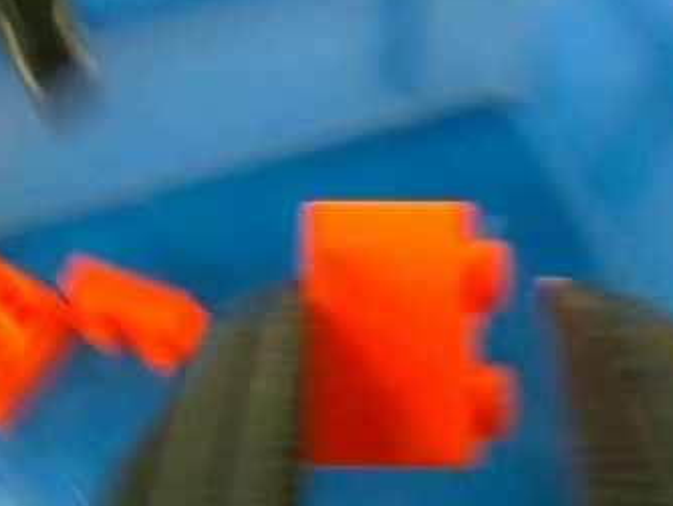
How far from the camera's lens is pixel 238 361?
2.92 inches

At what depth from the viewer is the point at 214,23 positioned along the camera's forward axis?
17.7 cm

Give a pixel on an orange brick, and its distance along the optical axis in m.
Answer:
(397, 335), 0.097 m

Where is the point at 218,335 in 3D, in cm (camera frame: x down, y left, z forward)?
(0.8, 1.2, 7.8)

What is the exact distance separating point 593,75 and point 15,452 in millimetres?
165

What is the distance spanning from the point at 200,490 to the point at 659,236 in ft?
0.51

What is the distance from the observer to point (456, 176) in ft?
0.69

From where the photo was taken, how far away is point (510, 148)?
0.705ft

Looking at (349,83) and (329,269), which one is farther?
(349,83)

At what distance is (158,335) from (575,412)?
11.3cm

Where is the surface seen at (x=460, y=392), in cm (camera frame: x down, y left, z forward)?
(1.7, -1.5, 9.7)

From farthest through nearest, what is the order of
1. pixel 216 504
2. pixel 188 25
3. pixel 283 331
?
1. pixel 188 25
2. pixel 283 331
3. pixel 216 504

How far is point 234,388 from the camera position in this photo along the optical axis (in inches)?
2.79

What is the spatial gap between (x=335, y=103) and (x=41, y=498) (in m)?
0.12

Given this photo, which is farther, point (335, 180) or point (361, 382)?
point (335, 180)

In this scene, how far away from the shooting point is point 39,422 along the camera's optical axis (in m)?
0.18

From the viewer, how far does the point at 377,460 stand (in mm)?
96

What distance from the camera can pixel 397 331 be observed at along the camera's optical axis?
0.10 m
